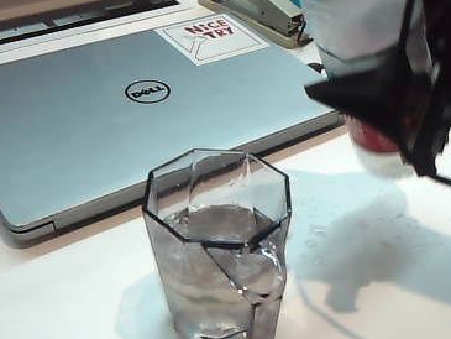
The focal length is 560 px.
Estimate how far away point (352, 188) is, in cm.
46.7
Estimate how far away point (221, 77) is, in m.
0.537
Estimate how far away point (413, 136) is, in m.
0.308
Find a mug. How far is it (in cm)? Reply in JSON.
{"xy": [220, 255], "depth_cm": 26.9}
